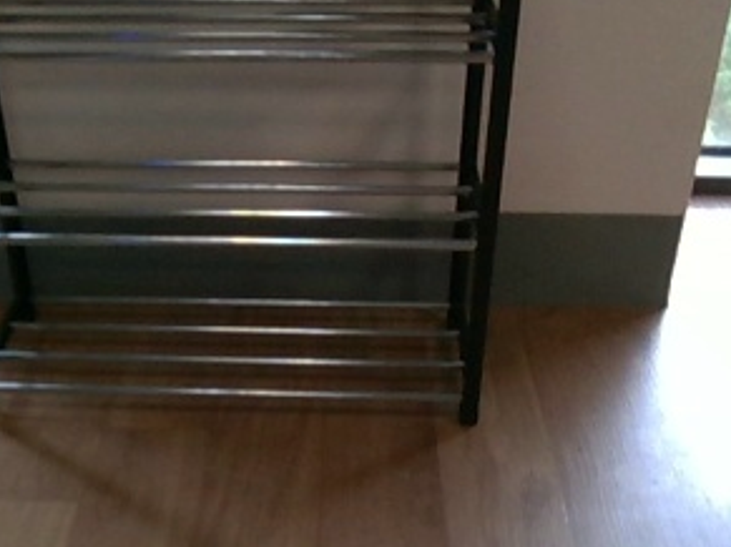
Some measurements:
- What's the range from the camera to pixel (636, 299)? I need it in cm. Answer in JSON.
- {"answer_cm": 119.4}
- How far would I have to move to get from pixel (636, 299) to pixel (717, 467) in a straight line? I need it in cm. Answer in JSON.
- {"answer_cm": 29.0}
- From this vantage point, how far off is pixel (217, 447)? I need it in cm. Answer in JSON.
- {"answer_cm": 95.3}
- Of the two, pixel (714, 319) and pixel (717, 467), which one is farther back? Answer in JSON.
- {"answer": "pixel (714, 319)"}
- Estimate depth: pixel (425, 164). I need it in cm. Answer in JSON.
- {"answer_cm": 112.1}
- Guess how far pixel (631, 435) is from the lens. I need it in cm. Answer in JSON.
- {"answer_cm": 99.1}
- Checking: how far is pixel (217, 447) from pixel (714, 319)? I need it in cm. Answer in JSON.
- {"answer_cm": 62.3}
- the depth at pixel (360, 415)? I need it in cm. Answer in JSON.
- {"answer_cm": 100.9}
